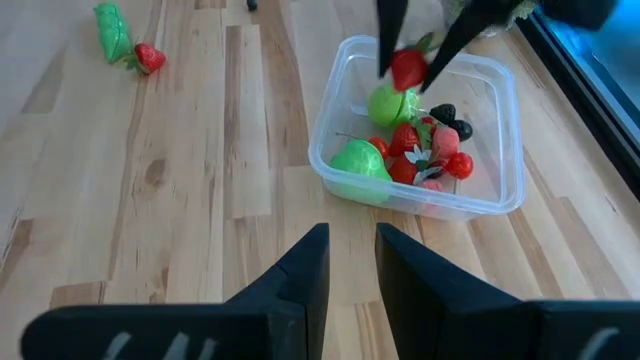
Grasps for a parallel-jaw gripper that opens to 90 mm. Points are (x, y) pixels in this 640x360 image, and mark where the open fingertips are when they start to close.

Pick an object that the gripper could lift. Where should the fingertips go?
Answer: [[137, 79], [160, 45]]

